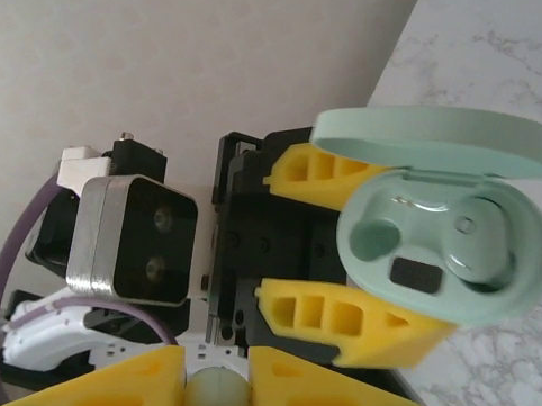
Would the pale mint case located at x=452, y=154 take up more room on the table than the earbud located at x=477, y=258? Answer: yes
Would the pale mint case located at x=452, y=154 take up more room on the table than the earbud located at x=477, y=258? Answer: yes
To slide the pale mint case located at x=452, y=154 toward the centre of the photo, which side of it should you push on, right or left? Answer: right
